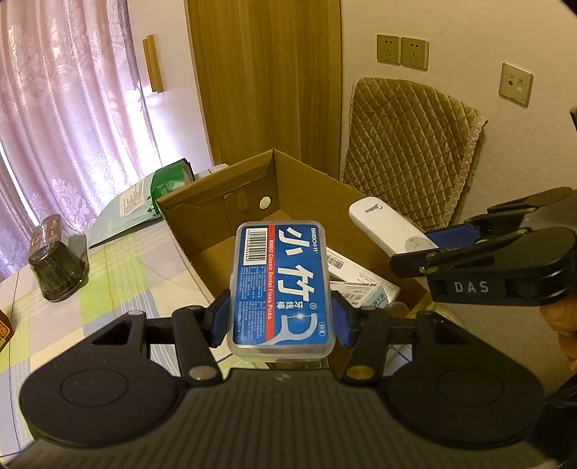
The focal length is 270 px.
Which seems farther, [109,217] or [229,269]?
[109,217]

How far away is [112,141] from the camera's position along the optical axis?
1120 mm

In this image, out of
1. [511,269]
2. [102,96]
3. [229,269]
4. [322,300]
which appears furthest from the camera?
[102,96]

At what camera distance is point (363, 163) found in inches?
32.16

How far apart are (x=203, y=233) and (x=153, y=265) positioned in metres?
0.113

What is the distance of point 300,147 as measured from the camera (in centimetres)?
84.9

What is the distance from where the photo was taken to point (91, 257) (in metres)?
0.453

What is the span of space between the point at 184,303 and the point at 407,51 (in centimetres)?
80.3

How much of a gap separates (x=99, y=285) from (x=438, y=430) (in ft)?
1.692

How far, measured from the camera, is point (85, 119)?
969 millimetres

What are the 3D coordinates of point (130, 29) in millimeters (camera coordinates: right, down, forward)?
(-709, -939, 836)

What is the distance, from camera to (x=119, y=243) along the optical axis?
48.0 centimetres

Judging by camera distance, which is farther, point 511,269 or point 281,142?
point 281,142

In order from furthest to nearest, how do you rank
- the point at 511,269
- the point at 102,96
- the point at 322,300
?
the point at 102,96 → the point at 322,300 → the point at 511,269

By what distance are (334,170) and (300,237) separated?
3.004ft

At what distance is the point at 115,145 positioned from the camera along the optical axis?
3.740 feet

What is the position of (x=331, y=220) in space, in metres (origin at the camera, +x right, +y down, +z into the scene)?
(0.073, -0.015, 0.399)

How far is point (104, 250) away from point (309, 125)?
0.693 m

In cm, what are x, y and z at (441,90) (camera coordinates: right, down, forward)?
(42.4, -37.5, 55.4)

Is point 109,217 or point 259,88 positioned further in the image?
point 259,88

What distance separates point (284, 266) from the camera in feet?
0.473

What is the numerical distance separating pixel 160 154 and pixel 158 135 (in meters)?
0.115

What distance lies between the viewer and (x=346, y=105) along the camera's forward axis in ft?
2.780
